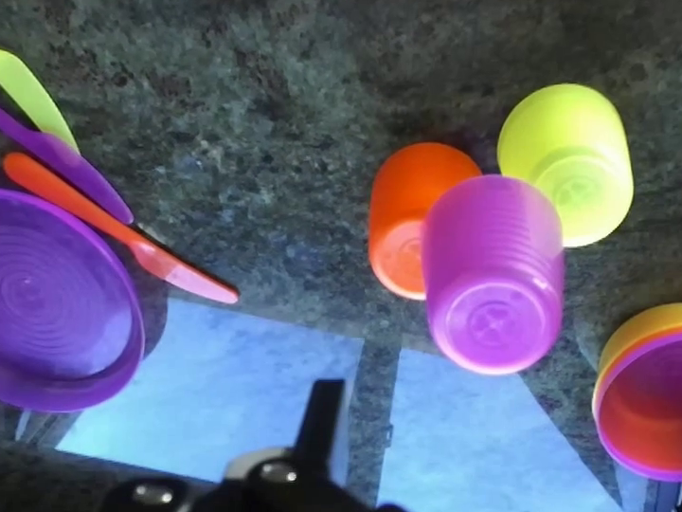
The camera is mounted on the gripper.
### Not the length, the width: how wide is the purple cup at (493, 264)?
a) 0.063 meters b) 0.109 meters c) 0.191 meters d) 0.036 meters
a)

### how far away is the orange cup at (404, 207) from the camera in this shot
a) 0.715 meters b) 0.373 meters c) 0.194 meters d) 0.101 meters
b)

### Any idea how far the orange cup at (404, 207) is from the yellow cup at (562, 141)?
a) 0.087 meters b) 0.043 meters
a)

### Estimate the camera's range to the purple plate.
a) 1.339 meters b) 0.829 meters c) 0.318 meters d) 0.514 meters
d)

